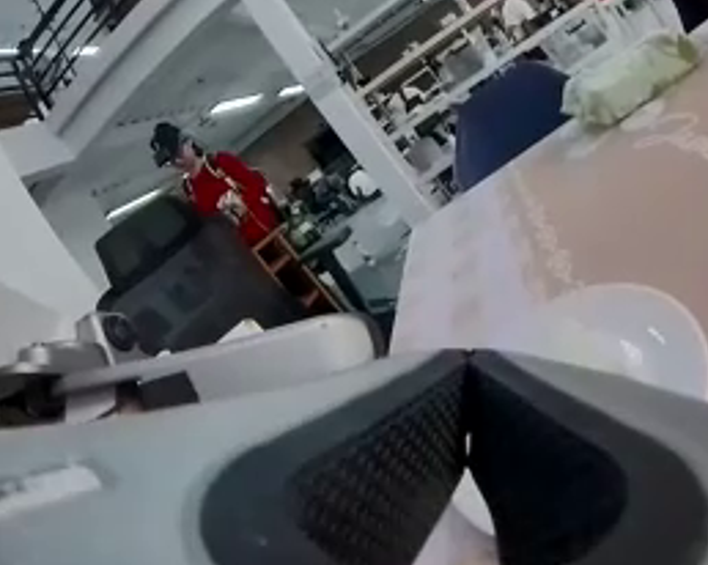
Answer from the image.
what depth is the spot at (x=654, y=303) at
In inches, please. about 7.8 in
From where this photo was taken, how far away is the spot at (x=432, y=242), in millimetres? about 525 mm
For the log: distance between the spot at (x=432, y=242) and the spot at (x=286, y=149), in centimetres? about 487.5 cm
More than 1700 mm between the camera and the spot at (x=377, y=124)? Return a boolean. true
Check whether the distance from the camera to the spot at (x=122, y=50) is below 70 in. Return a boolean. false
